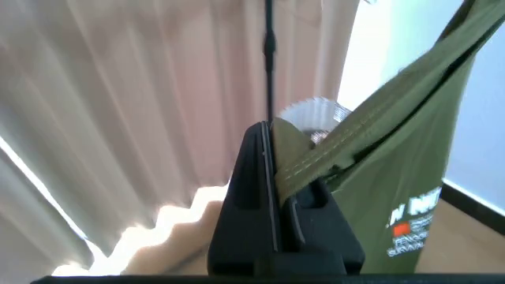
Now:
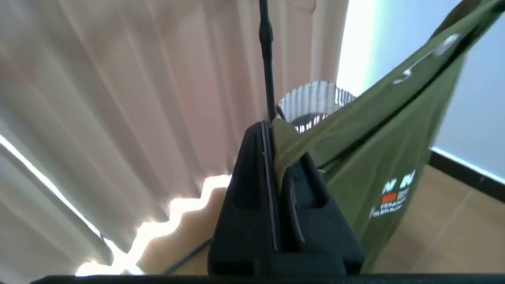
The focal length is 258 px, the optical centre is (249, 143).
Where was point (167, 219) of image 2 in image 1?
[154, 226]
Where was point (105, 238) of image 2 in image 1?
[86, 240]
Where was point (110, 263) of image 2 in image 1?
[89, 267]
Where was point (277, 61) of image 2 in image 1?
[281, 74]
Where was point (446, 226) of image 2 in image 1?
[443, 257]
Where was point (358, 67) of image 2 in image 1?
[362, 88]
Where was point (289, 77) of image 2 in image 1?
[291, 92]
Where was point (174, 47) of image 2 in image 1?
[178, 51]
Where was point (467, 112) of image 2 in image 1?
[470, 141]
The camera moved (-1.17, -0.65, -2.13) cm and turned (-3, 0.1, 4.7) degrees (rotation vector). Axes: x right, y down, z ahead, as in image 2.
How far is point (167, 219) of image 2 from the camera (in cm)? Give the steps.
Same point in image 1: (154, 226)
Lens distortion: small
Corrected for the turn = (154, 226) rotated by (3, -0.1, -4.7) degrees = (161, 219)
Disparity in x = 161 − 167 = -6 px, too small to triangulate
Depth by eye ≈ 108.3 cm
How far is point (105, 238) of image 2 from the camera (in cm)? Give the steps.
Same point in image 1: (86, 240)
Lens distortion: small
Corrected for the turn = (86, 240) rotated by (3, -0.1, -4.7) degrees = (96, 238)
Disparity in x = 96 − 105 = -9 px, too small to triangulate
Depth by eye ≈ 90.5 cm
